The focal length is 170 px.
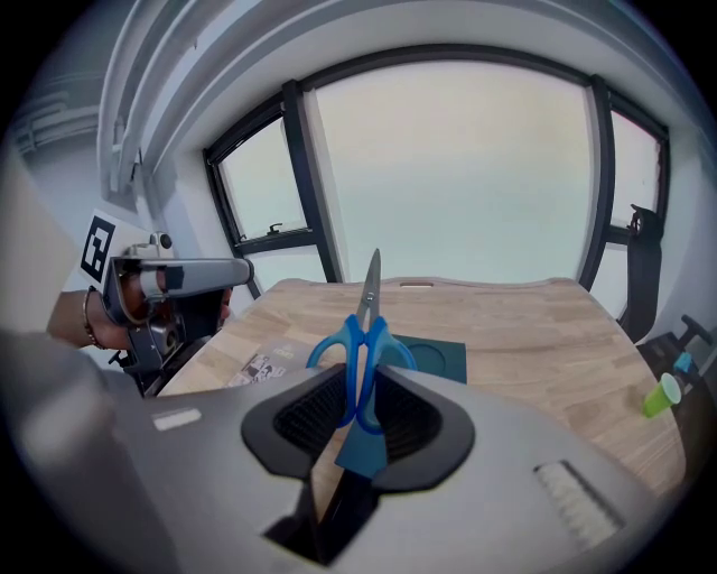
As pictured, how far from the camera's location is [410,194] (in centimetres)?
78.0

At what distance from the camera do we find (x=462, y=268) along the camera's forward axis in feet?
2.91

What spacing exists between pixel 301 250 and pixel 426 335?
97.5 cm

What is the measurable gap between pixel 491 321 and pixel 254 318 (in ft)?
2.57

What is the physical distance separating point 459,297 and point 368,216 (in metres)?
0.65

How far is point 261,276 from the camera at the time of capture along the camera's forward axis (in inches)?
54.86

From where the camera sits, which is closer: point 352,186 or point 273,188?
point 352,186

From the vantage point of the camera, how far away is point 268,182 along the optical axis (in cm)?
95.6

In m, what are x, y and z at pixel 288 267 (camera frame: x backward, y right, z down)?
(-1.227, -0.555, -0.120)

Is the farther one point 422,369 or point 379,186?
point 379,186

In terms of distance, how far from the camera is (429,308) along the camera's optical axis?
47.8cm

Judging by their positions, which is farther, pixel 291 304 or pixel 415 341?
pixel 291 304

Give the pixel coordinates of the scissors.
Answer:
(363, 334)

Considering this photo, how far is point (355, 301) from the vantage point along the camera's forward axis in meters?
0.58

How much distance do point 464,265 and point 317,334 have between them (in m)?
0.86

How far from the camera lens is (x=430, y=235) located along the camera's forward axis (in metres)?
0.85

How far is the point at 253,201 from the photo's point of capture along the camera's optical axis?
1069 millimetres

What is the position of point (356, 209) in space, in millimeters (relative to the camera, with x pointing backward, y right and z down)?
(-905, -24, -418)
